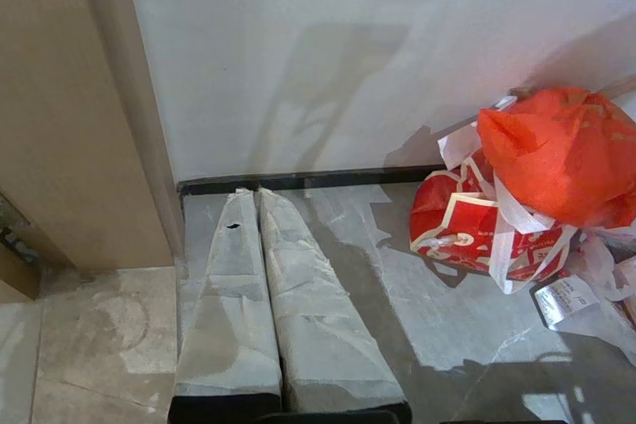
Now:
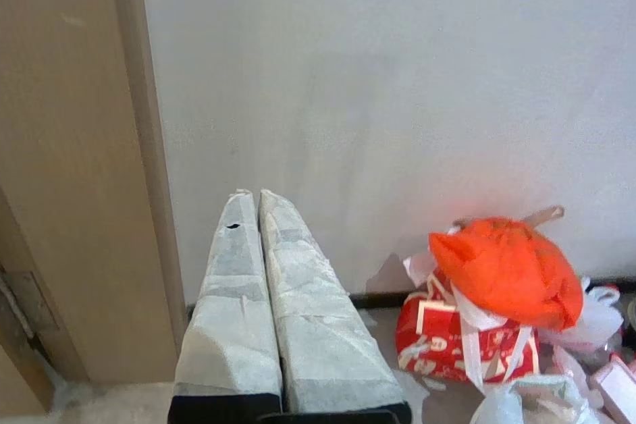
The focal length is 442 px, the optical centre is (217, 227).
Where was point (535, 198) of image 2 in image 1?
[628, 59]
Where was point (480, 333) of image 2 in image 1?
[517, 233]
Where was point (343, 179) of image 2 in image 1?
[382, 37]
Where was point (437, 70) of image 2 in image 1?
out of view
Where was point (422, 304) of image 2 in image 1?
[454, 196]
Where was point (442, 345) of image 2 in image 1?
[468, 241]
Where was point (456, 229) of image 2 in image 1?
[511, 98]
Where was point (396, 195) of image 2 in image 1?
[447, 57]
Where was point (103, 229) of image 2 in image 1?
[59, 126]
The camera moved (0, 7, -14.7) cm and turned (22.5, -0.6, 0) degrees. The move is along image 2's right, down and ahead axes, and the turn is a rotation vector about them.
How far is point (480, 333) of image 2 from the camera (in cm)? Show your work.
Match in image 1: (517, 233)
Lens distortion: small
Corrected for the turn = (517, 233) rotated by (-22.5, 0.6, 0) degrees = (551, 418)
Shift in y = 418 - 333 = 85 px
Pixels from centre = 418 - 227 = 191 px
Depth = (focal length * move down - pixels from centre * move ahead) / shift = (442 * 7 - 191 * (-14.7)) / 85 = (3094 - (-2807.7)) / 85 = 5901.7 / 85 = 69.4 cm
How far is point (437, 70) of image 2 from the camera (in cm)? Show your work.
Match in image 1: out of view, so can't triangulate
Depth by eye: about 62.3 cm
